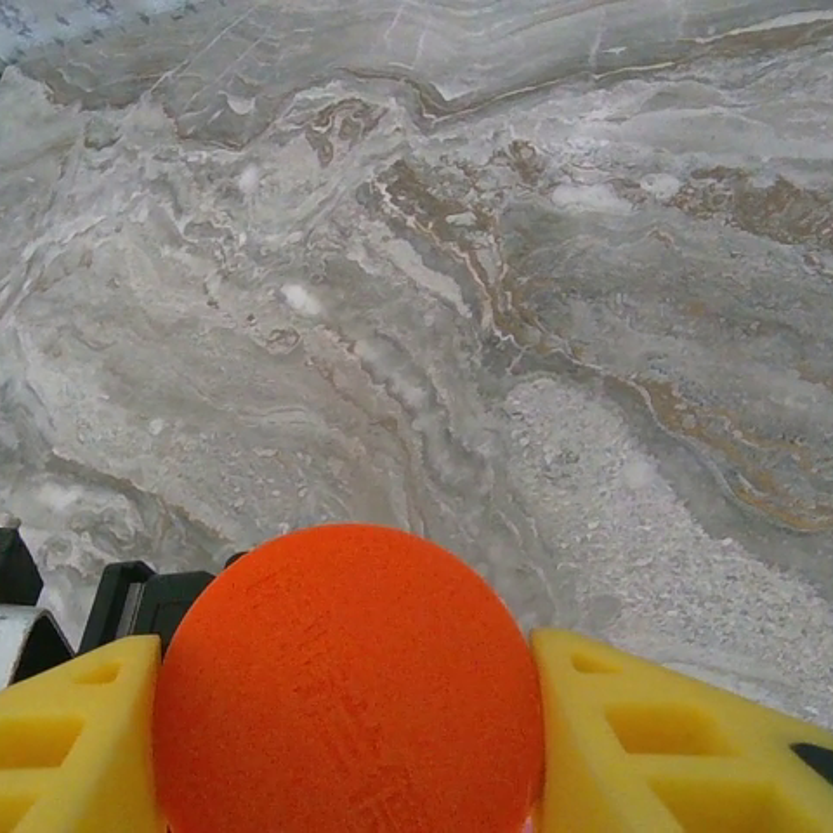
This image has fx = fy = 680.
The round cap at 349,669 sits 16 mm from the gripper's fingertips.
